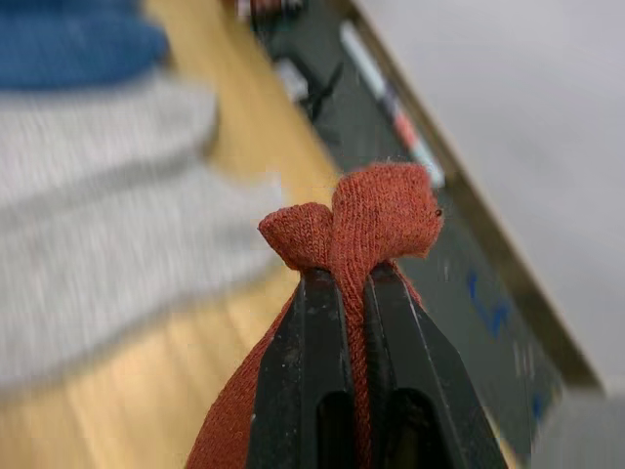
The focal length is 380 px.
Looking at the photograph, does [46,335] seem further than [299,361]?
Yes

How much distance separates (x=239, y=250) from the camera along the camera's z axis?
22.3 cm

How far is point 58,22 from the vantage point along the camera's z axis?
233 mm

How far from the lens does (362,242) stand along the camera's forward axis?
85 mm

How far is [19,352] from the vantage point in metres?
0.177

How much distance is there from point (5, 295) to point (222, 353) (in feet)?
0.353

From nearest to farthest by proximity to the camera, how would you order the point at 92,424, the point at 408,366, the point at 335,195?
the point at 408,366
the point at 335,195
the point at 92,424

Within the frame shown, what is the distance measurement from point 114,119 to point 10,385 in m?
0.148

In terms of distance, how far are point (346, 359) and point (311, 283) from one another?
20 mm

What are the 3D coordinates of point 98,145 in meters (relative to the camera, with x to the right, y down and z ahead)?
(-0.123, -0.049, 0.216)

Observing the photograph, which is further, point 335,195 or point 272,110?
point 272,110

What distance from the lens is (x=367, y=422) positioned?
6.4 centimetres

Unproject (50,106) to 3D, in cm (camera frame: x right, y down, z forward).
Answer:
(-15.0, -7.1, 21.5)

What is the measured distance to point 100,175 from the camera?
0.693ft

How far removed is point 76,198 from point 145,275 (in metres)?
0.056

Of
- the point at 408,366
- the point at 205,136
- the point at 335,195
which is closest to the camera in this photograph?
the point at 408,366

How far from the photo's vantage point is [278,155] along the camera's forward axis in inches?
10.17

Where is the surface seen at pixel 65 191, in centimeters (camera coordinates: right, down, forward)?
(-13.2, -2.2, 20.3)

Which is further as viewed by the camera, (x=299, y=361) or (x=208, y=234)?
(x=208, y=234)

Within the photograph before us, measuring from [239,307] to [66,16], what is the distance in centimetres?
21.2

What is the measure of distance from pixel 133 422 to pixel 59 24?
0.236 meters

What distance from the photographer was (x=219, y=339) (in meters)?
0.204

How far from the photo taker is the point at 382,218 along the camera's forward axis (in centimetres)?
8.9
